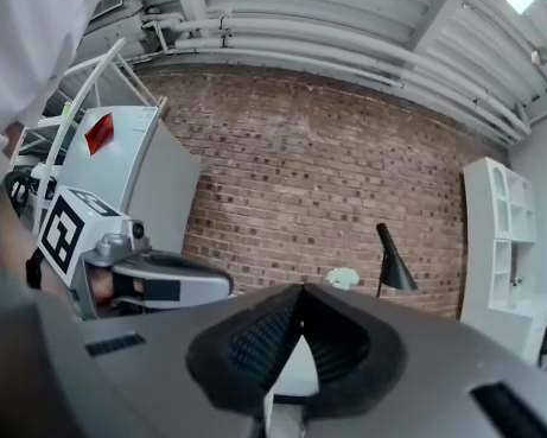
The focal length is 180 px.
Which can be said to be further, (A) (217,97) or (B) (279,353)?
(A) (217,97)

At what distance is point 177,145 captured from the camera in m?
0.798

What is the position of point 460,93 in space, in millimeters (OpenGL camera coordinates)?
(1684, 1105, -833)

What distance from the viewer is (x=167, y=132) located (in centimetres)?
70.1

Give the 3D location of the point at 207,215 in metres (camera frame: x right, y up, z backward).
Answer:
(-0.430, 0.017, -1.160)

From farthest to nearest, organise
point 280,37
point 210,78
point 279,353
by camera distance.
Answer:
1. point 210,78
2. point 280,37
3. point 279,353

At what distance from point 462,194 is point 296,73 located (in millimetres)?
1859

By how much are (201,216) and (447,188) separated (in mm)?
1933

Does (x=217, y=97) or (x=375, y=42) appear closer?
(x=375, y=42)

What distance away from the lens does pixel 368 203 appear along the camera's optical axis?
110.1cm

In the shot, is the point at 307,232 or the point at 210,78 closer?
the point at 307,232

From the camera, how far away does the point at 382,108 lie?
1.166 metres

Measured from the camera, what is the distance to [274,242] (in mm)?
1117

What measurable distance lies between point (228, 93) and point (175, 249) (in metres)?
1.223

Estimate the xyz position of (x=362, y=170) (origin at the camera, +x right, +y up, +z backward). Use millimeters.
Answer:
(623, 335, -1124)

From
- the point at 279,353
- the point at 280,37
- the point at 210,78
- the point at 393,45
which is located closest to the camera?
the point at 279,353

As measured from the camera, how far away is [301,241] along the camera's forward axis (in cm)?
110.7

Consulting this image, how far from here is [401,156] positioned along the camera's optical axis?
3.658 feet

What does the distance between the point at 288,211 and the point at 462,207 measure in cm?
150.7

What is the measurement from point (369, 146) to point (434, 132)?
0.797 meters

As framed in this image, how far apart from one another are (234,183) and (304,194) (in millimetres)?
464

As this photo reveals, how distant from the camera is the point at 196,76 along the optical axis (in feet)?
4.251

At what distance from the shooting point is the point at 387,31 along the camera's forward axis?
2.718ft
